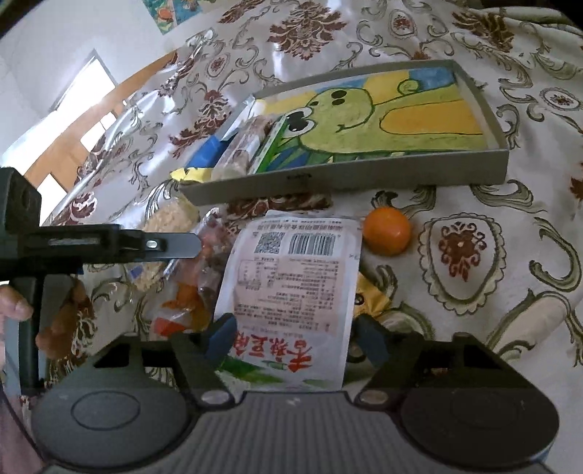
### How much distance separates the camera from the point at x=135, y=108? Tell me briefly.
Estimated at 48.0 cm.

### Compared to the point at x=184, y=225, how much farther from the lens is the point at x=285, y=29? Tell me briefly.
It's 15.0 cm deeper.

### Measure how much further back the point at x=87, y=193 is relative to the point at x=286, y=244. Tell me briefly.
The point at x=87, y=193 is 15.8 cm farther back.

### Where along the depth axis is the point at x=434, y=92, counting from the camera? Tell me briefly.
Looks like 28.0 cm.

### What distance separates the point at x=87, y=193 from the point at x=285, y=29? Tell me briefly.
About 49.2 cm, straight-line.

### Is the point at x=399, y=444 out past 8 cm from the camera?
No

